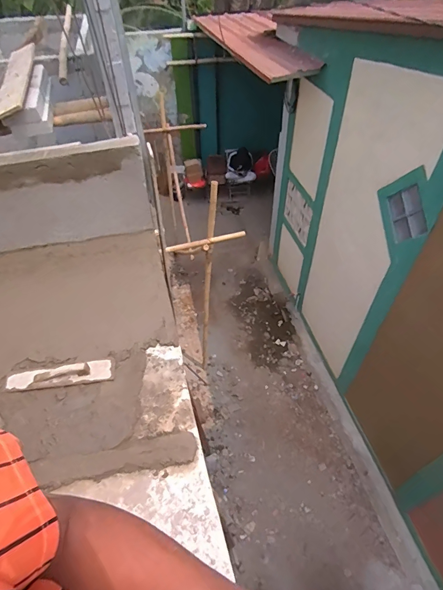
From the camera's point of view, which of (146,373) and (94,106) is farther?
(94,106)

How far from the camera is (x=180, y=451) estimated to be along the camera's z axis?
1.404m

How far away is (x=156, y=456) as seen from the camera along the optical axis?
1391 mm

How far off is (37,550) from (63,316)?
1.882m

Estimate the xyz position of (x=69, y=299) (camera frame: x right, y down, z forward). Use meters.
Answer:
(-0.888, 0.027, 2.041)

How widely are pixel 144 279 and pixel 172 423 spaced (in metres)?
0.872

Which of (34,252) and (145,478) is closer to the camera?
(145,478)

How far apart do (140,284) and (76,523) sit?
1760mm

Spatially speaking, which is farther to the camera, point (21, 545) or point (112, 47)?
point (112, 47)

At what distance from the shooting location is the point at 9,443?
32.1 cm

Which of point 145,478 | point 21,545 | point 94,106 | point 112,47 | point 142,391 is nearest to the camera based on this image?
point 21,545

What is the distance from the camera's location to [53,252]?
2.181 metres

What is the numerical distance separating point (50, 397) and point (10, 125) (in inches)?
55.73

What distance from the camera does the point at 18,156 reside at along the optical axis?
1792 millimetres

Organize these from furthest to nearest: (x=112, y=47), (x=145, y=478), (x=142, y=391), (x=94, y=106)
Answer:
(x=94, y=106) → (x=112, y=47) → (x=142, y=391) → (x=145, y=478)

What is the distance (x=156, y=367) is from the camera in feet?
5.490

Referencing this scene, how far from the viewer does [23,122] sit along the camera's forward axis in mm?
1864

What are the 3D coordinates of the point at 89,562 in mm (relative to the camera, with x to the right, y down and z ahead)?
(-116, 234, 303)

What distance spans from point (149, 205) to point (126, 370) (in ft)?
3.461

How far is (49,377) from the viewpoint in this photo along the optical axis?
1.586 m

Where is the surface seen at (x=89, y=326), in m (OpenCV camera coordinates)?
(-0.726, 0.171, 1.917)

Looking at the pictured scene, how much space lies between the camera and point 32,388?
1.566m

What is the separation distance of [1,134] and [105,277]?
996 mm
